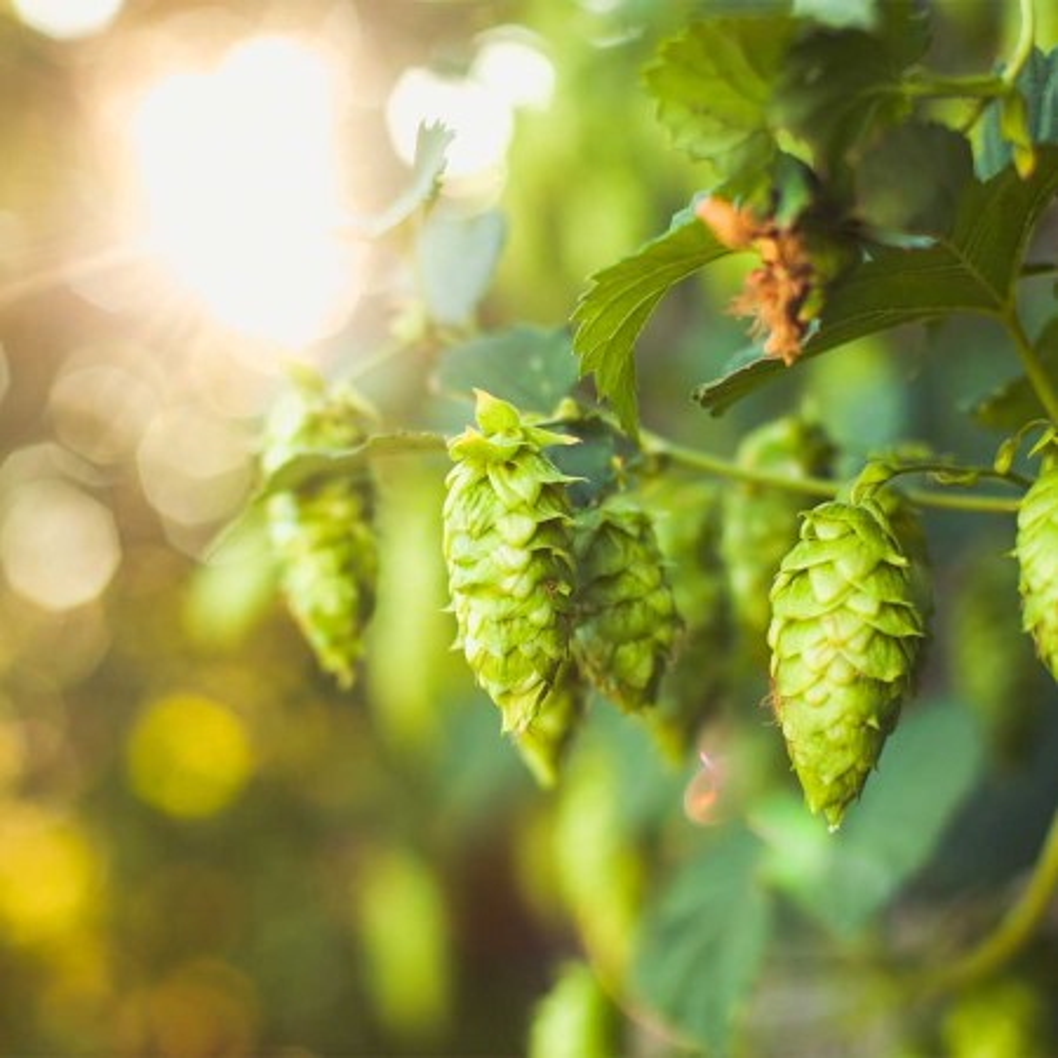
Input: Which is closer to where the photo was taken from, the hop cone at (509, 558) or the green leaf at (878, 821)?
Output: the hop cone
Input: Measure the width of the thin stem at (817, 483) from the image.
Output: 0.3 centimetres
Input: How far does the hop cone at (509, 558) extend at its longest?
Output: 4.5 centimetres
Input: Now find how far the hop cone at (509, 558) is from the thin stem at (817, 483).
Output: 7.7 centimetres
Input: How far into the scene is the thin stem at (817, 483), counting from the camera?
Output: 37.2 centimetres
